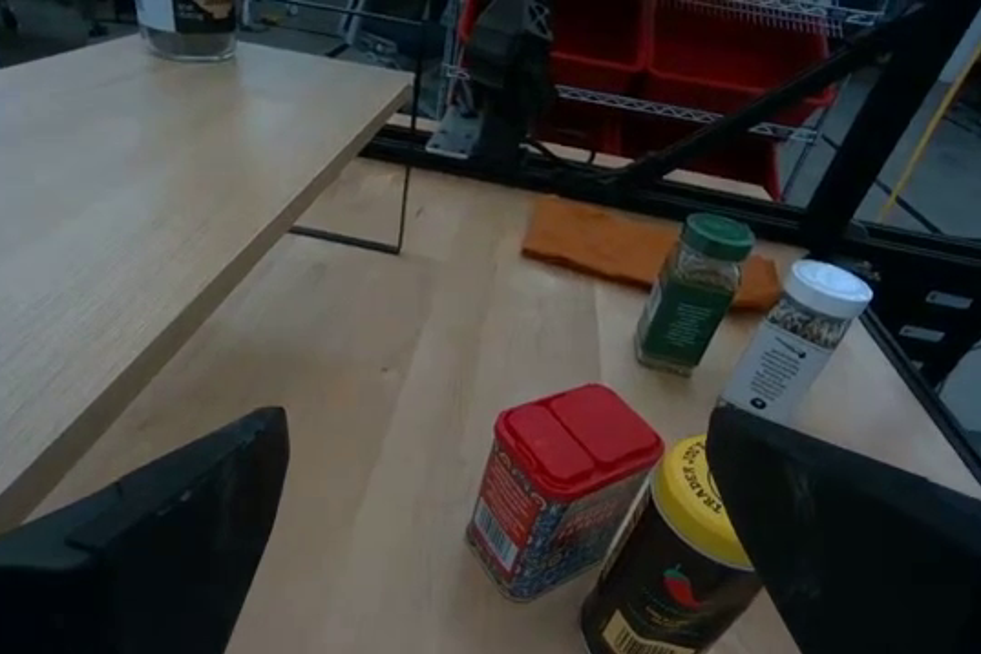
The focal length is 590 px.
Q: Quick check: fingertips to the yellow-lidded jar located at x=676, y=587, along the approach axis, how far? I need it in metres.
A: 0.066 m.
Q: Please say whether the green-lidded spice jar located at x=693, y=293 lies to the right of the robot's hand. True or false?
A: True.
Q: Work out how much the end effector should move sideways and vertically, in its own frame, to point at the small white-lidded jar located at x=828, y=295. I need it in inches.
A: 7.9 in to the right, 1.4 in down.
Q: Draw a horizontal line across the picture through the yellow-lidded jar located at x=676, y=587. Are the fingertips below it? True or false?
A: False.
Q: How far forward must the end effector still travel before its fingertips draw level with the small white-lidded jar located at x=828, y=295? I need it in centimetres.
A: 22.0 cm.
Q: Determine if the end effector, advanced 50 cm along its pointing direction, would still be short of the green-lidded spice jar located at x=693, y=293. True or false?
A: False.
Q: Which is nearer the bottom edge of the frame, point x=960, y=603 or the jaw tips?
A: Point x=960, y=603.
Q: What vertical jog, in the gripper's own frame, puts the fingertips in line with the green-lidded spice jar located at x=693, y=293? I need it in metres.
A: 0.051 m down.
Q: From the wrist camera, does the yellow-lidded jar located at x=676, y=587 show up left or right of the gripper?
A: Right.
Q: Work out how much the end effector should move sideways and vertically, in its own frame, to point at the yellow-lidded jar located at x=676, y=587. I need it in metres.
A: 0.069 m to the right, 0.097 m down.
